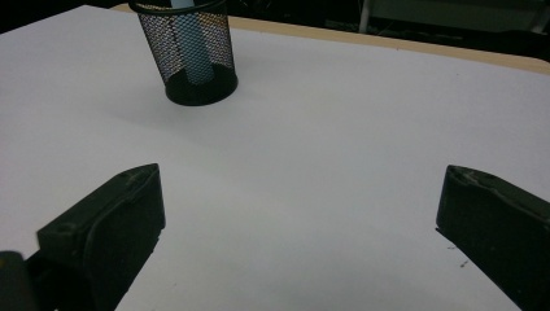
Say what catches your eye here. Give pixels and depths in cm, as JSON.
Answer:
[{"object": "cup", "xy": [195, 61], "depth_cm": 26.6}]

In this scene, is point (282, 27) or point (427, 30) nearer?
point (282, 27)

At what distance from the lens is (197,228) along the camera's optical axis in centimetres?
19.6

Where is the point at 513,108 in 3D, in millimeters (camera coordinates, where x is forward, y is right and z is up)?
(277, 237, 46)

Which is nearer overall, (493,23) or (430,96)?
(430,96)

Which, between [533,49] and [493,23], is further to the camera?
[493,23]

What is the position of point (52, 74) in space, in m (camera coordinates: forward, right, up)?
(0.364, -0.289, 0.105)

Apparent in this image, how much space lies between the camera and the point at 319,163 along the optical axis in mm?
234

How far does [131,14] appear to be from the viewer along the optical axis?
0.512 meters

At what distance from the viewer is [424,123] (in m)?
0.266

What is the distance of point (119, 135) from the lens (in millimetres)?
270

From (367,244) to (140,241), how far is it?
5.91 inches

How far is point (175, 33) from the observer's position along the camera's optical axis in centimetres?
24.3

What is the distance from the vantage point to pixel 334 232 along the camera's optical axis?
0.190 meters

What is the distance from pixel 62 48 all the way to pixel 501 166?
0.561m

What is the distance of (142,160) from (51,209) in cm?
7.3

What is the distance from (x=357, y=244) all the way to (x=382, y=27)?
2018mm

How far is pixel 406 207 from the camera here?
0.201 meters
